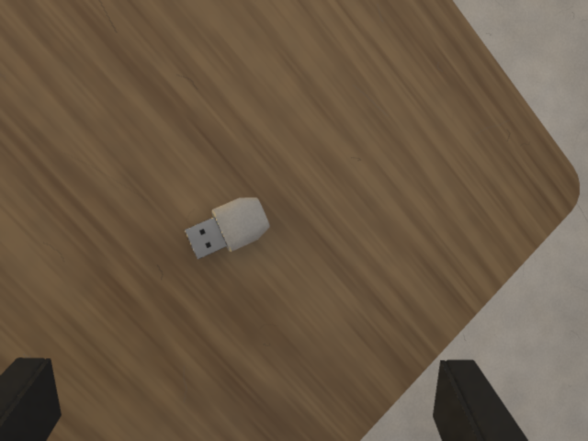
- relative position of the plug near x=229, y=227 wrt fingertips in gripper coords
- Left by 0.011 metres / up by 0.019 metres / forward by 0.066 metres.
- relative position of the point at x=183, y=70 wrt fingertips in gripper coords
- Left by 0.029 metres / up by 0.073 metres / forward by 0.092 metres.
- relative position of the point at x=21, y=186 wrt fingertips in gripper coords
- Left by 0.083 metres / up by 0.036 metres / forward by 0.063 metres.
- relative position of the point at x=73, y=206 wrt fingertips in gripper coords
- Left by 0.066 metres / up by 0.028 metres / forward by 0.064 metres.
